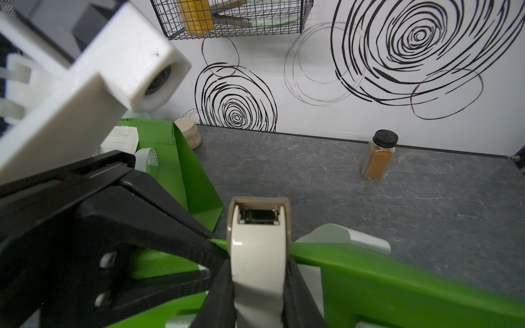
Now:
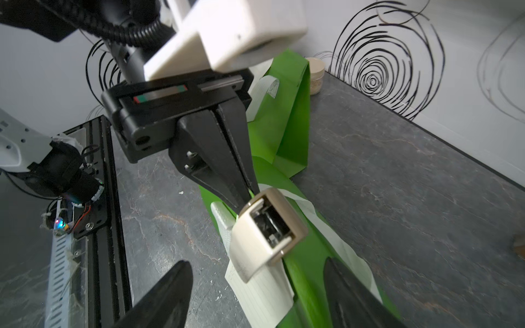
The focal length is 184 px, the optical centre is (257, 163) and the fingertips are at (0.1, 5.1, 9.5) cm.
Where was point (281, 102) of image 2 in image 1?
[167, 165]
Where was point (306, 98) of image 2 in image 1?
[190, 152]
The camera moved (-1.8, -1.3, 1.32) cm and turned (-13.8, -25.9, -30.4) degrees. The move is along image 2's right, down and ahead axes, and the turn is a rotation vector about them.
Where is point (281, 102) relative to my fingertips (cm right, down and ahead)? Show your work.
Same point in image 1: (167, 165)
Lens distortion: small
Corrected for the turn = (167, 165) rotated by (13.8, 25.9, 30.4) degrees = (273, 100)
Disparity in x = 273 - 281 = -8 px, too small to triangulate
Depth ≈ 28.0 cm
Right of the camera ≈ 3.7 cm
Down from the camera ≈ -8.6 cm
Offset = (right, down, depth) - fingertips = (3.7, -8.6, 28.0) - (0.1, 5.1, 9.5) = (3.6, -13.7, 18.5) cm
Between the fingers? no
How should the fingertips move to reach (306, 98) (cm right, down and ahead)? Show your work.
Same point in image 1: (190, 152)
Lens distortion: small
Corrected for the turn = (190, 152) rotated by (13.8, 25.9, 30.4) degrees = (298, 97)
Disparity in x = 298 - 306 = -8 px, too small to triangulate
Depth ≈ 27.5 cm
Right of the camera ≈ 7.5 cm
Down from the camera ≈ -9.0 cm
Offset = (right, down, depth) - fingertips = (7.5, -9.0, 27.5) - (0.1, 5.1, 9.5) = (7.4, -14.1, 18.0) cm
Between the fingers? no
